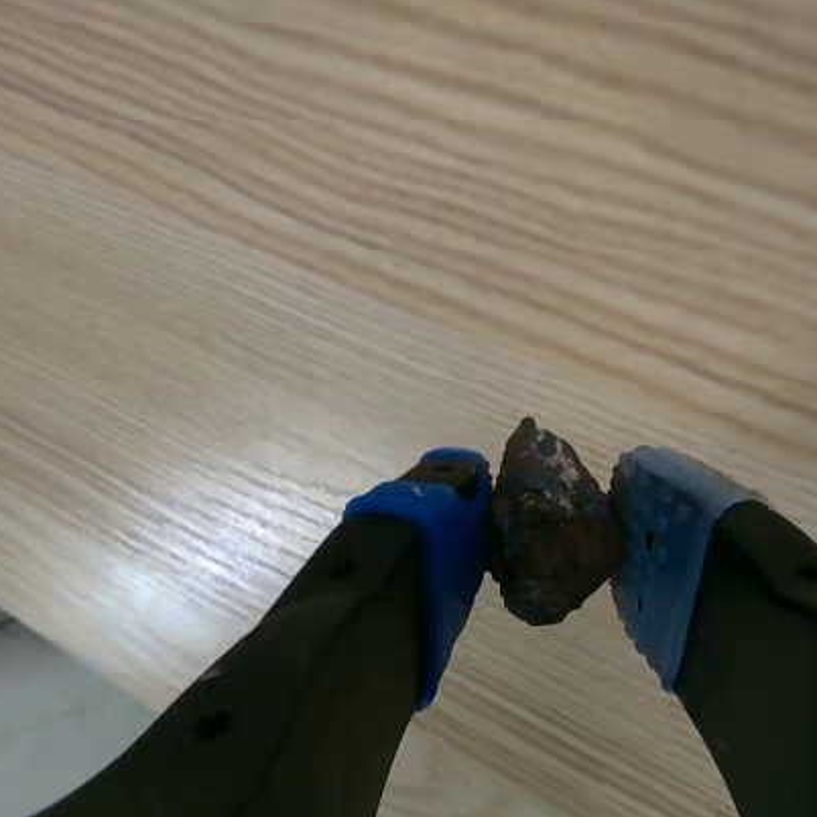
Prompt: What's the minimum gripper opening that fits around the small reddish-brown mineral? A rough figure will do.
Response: Approx. 2 centimeters

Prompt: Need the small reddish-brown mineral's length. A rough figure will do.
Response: Approx. 3 centimeters

